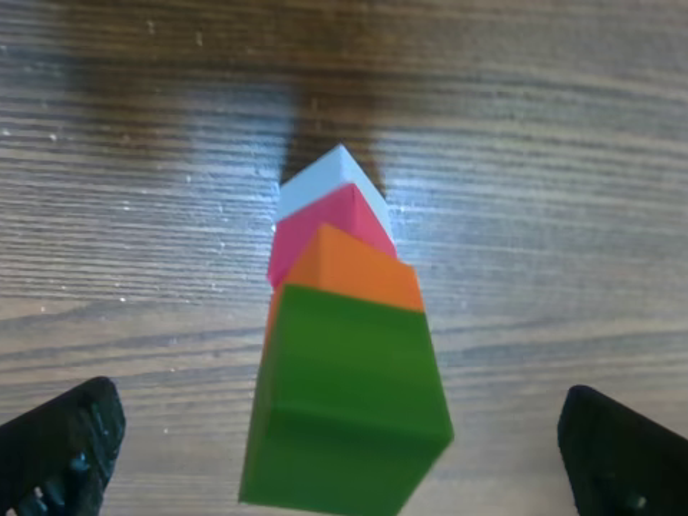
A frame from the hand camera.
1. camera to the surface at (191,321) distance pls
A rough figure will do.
Approximately 19 cm.
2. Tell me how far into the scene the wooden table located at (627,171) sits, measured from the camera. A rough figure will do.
Approximately 16 cm.
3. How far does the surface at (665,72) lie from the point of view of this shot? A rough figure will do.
Approximately 14 cm.
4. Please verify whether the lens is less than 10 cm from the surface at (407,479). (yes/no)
Yes.
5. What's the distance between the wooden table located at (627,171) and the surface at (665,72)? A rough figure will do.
Approximately 3 cm.
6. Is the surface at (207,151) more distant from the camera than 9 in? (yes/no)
No.
